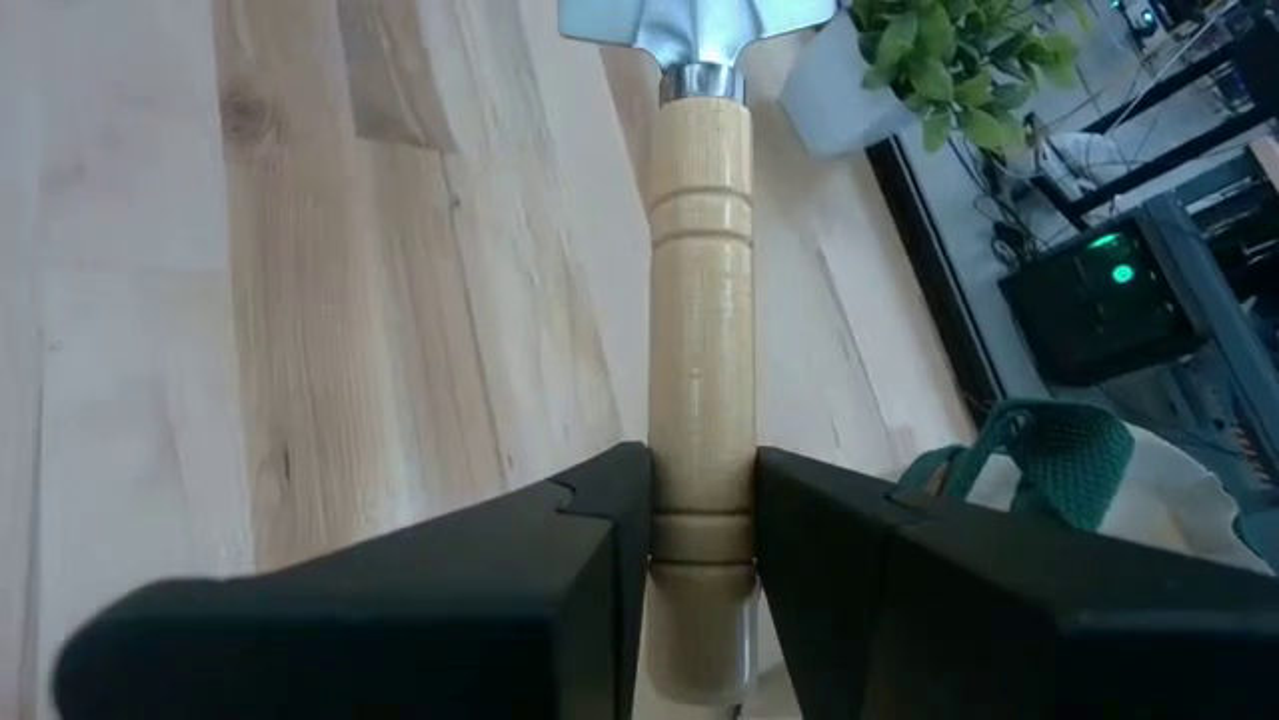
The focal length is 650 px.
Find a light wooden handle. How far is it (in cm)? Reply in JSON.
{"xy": [704, 593], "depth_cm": 9.2}
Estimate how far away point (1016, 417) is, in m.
0.170
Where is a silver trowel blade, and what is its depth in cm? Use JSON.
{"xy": [690, 31], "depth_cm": 10.9}
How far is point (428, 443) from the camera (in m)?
0.217
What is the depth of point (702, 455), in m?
0.094
